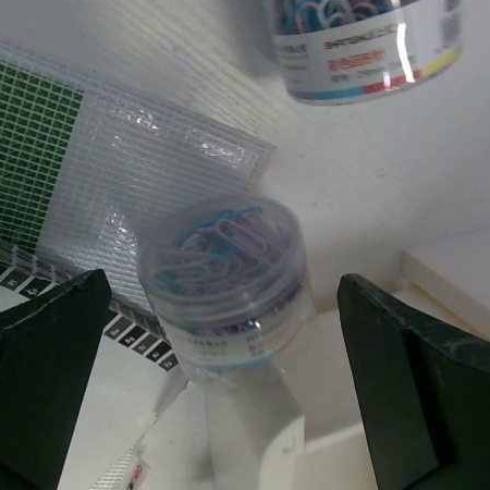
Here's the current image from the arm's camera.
**Quick sanity check: is the white label @ x=387, y=51 closer than 0.05 m to the end effector tips? Write 1 for yes and 0 for no.**
0

